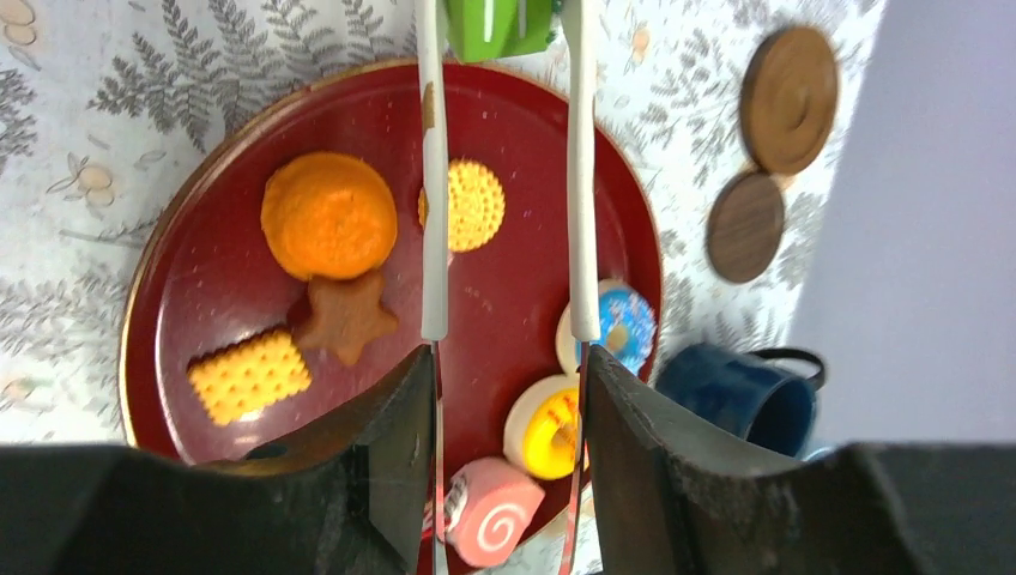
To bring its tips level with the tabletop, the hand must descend 14.7 cm.
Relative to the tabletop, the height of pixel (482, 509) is 3.7 cm.
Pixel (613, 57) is 0.0 cm above the tabletop.
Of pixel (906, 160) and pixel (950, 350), pixel (906, 160) is lower.
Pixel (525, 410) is 2.3 cm above the tabletop.
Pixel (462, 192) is 1.6 cm above the tabletop.
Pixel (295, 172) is 1.5 cm above the tabletop.
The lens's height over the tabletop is 26.6 cm.
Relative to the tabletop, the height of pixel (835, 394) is 2.6 cm.
